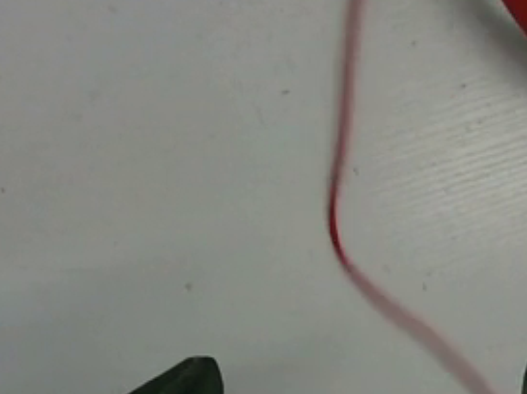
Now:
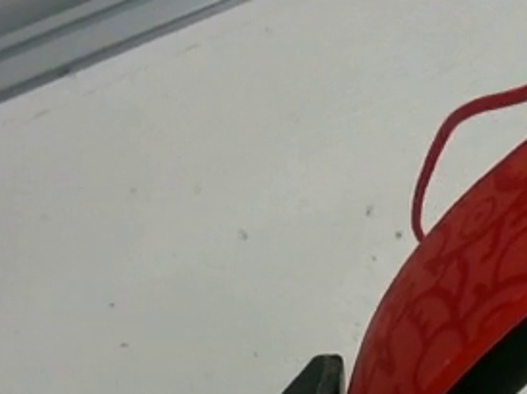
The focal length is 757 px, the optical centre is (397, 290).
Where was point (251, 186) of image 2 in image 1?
out of view
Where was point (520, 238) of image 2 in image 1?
moved
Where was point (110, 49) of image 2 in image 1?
out of view
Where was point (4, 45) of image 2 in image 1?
out of view
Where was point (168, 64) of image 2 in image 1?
out of view
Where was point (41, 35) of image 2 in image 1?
out of view
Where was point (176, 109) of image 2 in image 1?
out of view
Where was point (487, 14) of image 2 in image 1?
out of view
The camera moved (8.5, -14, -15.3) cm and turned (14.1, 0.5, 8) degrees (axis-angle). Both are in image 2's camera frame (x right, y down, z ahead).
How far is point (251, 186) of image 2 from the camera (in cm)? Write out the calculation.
Same point in image 1: out of view, so can't triangulate
Depth ≈ 52.8 cm
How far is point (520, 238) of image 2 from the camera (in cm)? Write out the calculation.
Same point in image 1: it moved, so can't triangulate
Depth ≈ 9.2 cm
